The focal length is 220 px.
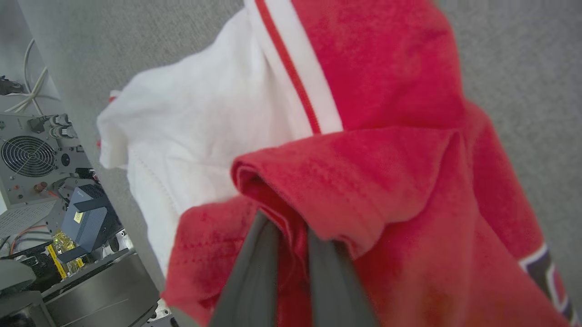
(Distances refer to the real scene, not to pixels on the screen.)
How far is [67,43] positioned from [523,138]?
0.984ft

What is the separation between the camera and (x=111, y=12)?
0.472 feet

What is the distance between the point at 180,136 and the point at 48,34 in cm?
17.5

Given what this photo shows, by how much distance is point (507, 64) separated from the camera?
3.30 inches

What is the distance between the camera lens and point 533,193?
0.083 meters

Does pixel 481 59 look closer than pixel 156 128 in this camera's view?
Yes

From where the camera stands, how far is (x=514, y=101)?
8.4 cm

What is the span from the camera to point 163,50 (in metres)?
0.136

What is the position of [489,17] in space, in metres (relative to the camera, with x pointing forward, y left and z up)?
(0.084, -0.080, 0.058)

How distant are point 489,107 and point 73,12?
0.886 feet

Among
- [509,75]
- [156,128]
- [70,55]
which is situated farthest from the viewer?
[70,55]

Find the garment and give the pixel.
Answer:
(373, 173)

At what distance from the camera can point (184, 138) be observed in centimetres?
13.0

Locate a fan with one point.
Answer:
(27, 156)

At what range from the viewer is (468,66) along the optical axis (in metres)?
0.086

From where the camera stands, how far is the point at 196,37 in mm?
128

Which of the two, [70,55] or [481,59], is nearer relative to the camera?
[481,59]

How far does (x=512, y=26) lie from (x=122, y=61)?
0.693 feet

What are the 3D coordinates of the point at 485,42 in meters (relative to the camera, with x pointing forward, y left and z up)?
(0.085, -0.078, 0.047)
